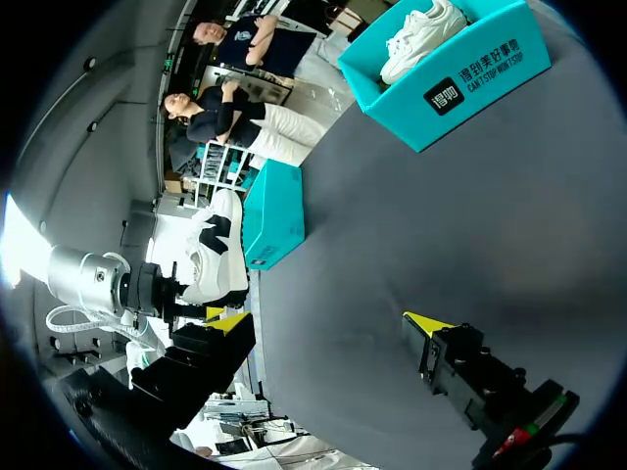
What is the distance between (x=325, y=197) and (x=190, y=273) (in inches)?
168.41

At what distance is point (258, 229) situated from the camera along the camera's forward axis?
3.102ft

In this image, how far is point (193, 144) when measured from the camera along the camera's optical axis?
2654 millimetres

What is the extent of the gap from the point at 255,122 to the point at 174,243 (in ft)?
13.102

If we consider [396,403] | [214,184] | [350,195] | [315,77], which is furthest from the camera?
[214,184]

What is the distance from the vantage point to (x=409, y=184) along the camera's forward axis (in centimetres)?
34.3

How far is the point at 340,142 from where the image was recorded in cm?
55.1

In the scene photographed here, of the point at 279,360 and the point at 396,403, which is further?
the point at 279,360

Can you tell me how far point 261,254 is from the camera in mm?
703

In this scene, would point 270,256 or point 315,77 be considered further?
point 315,77

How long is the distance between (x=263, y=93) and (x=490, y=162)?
5611 mm

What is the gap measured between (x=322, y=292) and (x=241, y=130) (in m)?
1.220

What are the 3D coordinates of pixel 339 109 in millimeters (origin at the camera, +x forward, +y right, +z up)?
(2160, 130, 1623)

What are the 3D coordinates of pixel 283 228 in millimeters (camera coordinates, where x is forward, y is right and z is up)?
(603, -135, 37)

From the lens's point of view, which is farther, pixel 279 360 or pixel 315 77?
pixel 315 77

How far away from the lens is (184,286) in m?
0.280

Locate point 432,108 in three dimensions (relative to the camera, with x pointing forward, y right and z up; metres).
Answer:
(0.233, 0.155, 0.200)

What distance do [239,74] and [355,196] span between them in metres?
5.542

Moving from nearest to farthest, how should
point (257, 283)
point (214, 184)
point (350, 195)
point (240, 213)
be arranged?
point (240, 213) < point (350, 195) < point (257, 283) < point (214, 184)

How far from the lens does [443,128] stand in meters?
0.269

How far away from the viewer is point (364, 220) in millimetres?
429

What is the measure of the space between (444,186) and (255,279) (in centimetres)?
101.0

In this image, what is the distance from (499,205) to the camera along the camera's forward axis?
20.6 centimetres
